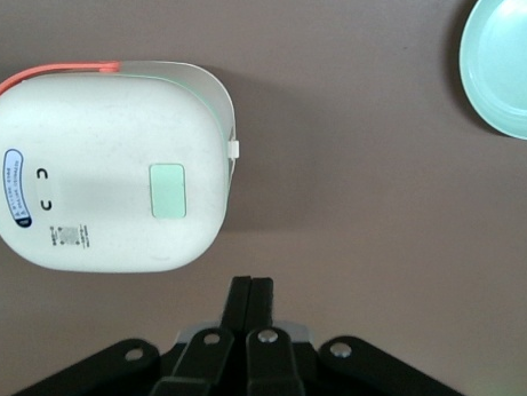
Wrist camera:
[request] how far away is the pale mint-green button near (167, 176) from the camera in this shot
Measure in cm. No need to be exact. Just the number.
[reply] 32
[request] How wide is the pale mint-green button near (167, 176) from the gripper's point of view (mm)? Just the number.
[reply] 24
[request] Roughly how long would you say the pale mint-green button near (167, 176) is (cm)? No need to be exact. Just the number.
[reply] 4
